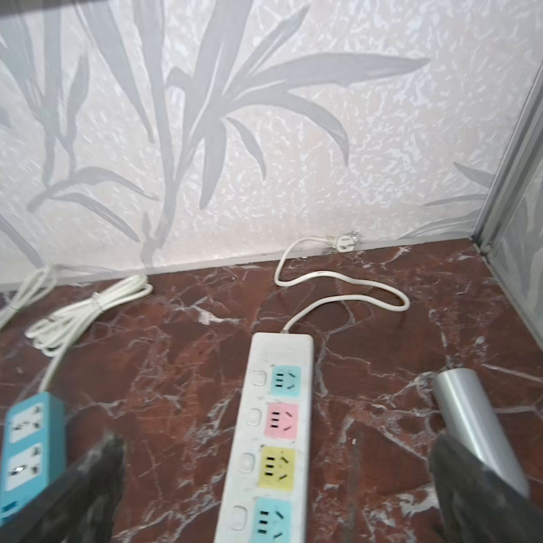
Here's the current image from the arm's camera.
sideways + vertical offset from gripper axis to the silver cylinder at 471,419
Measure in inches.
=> right: 7.7 in, down: 6.5 in
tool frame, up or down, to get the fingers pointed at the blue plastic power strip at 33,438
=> down
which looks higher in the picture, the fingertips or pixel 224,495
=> the fingertips
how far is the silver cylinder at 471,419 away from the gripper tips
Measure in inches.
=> 11.5 in
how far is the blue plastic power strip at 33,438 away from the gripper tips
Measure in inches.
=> 15.7 in
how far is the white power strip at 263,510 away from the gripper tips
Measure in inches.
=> 9.6 in
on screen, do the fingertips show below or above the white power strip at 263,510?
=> above
